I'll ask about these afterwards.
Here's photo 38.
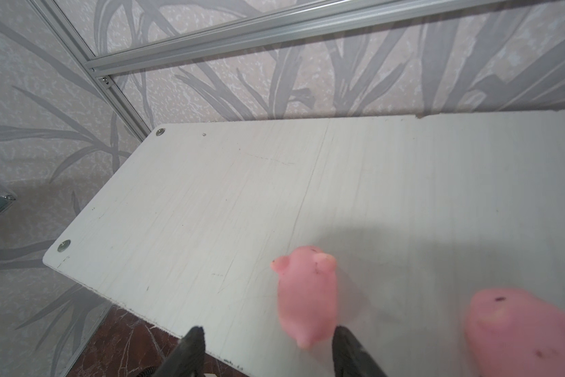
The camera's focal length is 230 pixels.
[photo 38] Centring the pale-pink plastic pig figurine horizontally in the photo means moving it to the left.
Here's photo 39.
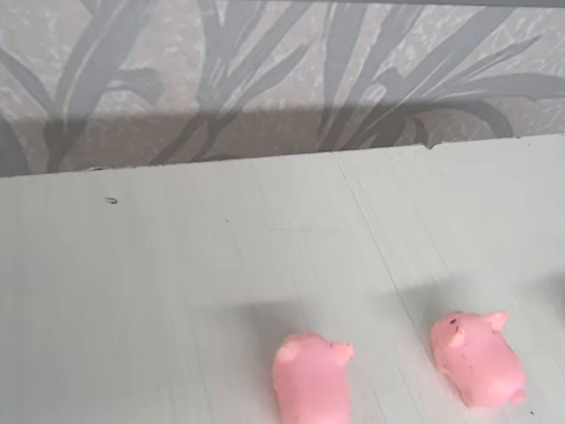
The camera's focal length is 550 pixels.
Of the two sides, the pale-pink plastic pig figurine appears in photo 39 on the right.
